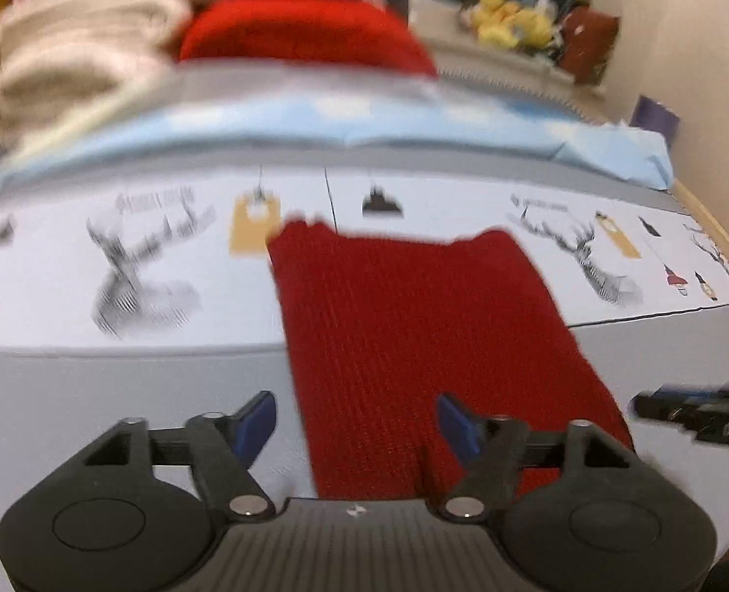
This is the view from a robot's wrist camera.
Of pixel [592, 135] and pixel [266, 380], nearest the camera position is pixel [266, 380].
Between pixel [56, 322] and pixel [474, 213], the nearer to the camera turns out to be pixel [56, 322].
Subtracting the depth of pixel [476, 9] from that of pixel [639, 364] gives -0.821 metres.
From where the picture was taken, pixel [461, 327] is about 0.274 metres away.
